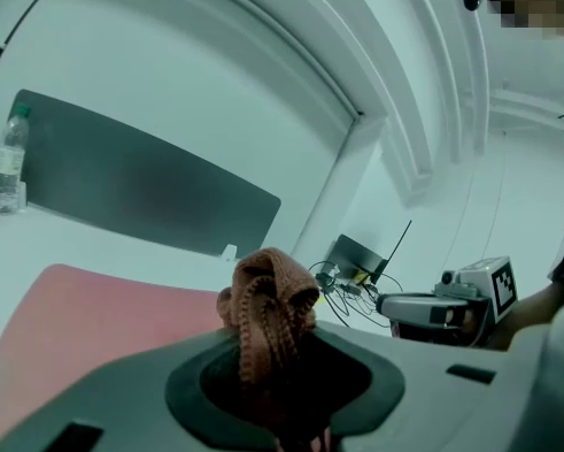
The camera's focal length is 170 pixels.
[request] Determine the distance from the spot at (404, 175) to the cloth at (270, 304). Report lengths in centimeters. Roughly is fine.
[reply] Just about 176 cm.
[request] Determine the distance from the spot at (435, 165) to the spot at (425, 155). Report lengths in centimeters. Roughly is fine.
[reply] Just about 34 cm.
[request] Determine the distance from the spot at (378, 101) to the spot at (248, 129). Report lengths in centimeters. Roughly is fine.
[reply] Just about 79 cm.
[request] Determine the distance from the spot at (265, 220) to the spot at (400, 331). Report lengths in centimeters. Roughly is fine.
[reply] Just about 47 cm.
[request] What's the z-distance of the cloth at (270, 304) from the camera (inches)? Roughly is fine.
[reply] The cloth at (270, 304) sits about 4 in away.
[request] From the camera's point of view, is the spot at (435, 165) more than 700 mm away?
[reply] Yes
